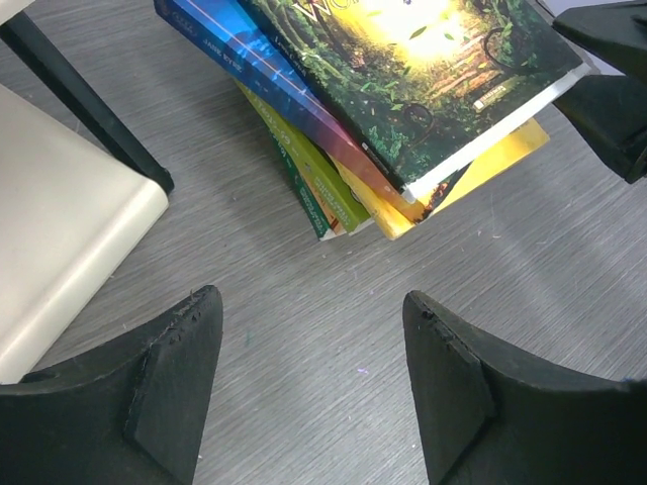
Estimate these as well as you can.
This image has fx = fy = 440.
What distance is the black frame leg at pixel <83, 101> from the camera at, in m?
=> Roughly 0.26 metres from the viewpoint.
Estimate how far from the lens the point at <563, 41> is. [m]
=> It's 0.27 metres away.
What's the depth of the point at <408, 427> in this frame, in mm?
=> That's 313 millimetres.
